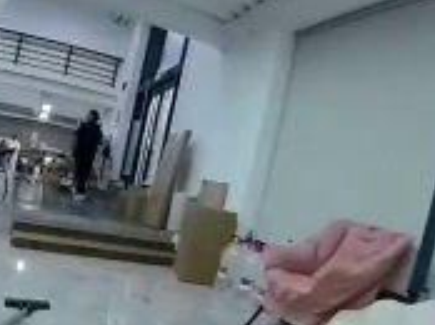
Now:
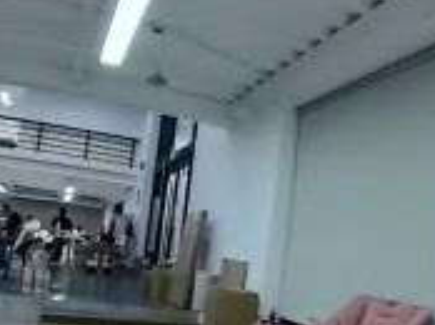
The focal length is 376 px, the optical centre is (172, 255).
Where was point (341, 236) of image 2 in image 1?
[327, 163]
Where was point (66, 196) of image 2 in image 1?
[41, 114]
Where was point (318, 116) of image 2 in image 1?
[317, 41]
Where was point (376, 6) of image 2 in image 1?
out of view
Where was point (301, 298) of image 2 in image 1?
[280, 220]
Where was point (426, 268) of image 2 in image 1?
[409, 199]
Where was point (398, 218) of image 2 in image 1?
[387, 149]
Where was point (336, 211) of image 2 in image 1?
[324, 138]
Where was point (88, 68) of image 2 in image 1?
out of view
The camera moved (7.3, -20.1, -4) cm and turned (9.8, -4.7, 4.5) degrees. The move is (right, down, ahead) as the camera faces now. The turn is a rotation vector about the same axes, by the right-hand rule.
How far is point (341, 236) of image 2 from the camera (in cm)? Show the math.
Match in image 1: (327, 163)
Lens distortion: too large to triangulate
Depth by eye ≈ 290.9 cm
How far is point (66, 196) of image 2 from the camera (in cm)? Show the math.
Match in image 1: (41, 114)
Lens distortion: too large to triangulate
Depth by eye ≈ 653.9 cm
